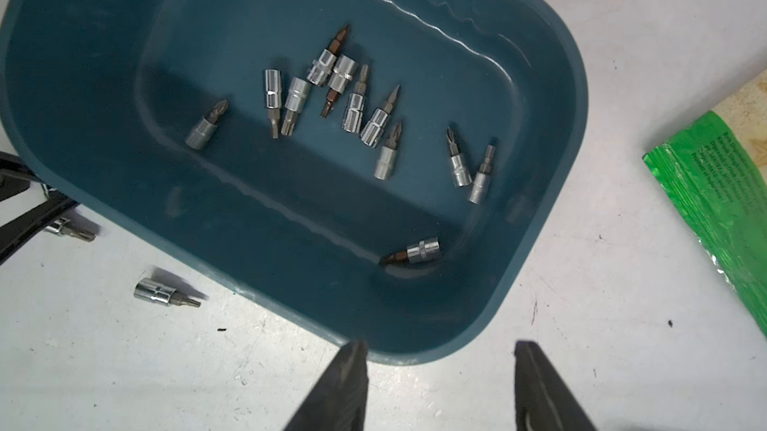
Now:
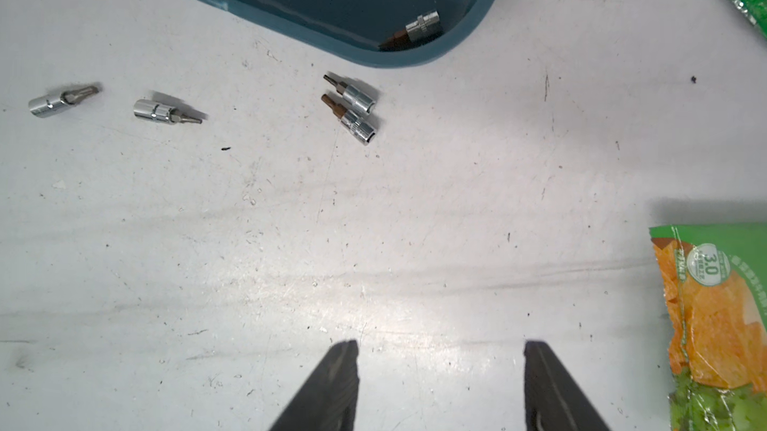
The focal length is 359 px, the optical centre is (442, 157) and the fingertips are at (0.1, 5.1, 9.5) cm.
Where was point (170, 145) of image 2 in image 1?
[167, 319]
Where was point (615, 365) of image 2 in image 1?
out of view
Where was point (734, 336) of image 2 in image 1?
out of view
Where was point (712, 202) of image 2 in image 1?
out of view
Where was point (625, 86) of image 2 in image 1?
[607, 321]
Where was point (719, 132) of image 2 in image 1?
[688, 373]
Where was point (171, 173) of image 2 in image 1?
[166, 345]
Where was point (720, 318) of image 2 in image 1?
out of view
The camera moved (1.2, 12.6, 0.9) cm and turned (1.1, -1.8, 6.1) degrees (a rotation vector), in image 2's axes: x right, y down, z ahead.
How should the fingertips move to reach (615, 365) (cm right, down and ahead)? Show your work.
Match in image 1: out of view, so can't triangulate
Depth by eye: about 21.6 cm
Right of the camera: about 10.4 cm
Down from the camera: about 11.7 cm
From the fingertips = (right, down, depth) - fingertips = (10.4, 11.7, 21.6) - (0.1, 5.1, 9.5) = (10.3, 6.6, 12.1) cm
Is that point where the fingertips would close? no
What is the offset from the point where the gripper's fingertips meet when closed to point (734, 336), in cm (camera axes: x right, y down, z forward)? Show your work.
Match in image 1: out of view, so can't triangulate
Depth by eye: about 18.7 cm
Right of the camera: about 15.3 cm
Down from the camera: about 8.7 cm
From the fingertips = (right, down, depth) - fingertips = (15.3, 8.7, 18.7) - (0.1, 5.1, 9.5) = (15.2, 3.6, 9.2) cm
Is that point where the fingertips would close? no
